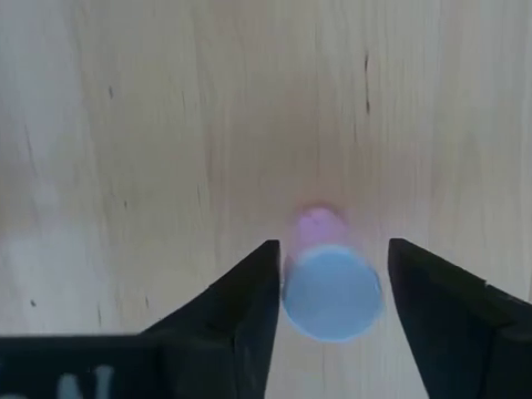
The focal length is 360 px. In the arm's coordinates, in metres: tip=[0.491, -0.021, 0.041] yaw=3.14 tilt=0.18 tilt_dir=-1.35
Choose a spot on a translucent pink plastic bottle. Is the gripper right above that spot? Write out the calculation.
Translucent pink plastic bottle: pixel (330, 286)
Spot straight below the gripper: (336, 257)
Gap right in the image ≈ -0.002 m
Gap up in the image ≈ -0.003 m
Image right, in the arm's axes = (cos(yaw), sin(yaw)) = (cos(3.14), sin(3.14)) = (-1.000, 0.002)
Image up, in the arm's axes = (-sin(yaw), cos(yaw)) = (-0.002, -1.000)
Move = gap right × image right + gap up × image up = -0.002 × (-1.000, 0.002) + (-0.003) × (-0.002, -1.000) = (0.002, 0.003) m
Goal = tip + move = (0.491, -0.021) + (0.002, 0.003) = (0.493, -0.018) m
Distance to move = √(0.002² + 0.003²) = 0.004 m
Lined up (within 0.02 m)? 0.004 < 0.02, so yes
